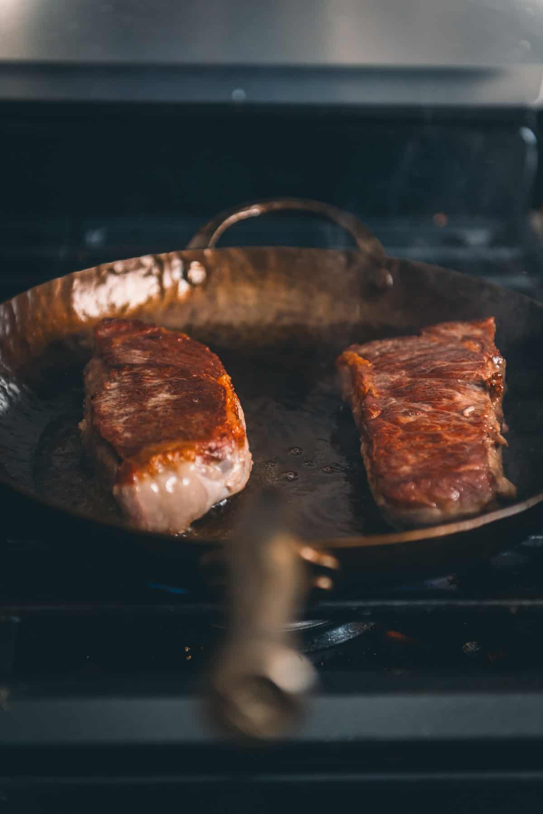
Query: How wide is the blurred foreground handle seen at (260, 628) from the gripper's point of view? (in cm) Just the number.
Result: 2.6
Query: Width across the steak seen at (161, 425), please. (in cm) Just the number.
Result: 7.8
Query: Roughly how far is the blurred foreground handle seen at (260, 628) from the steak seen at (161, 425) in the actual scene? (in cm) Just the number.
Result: 13.3
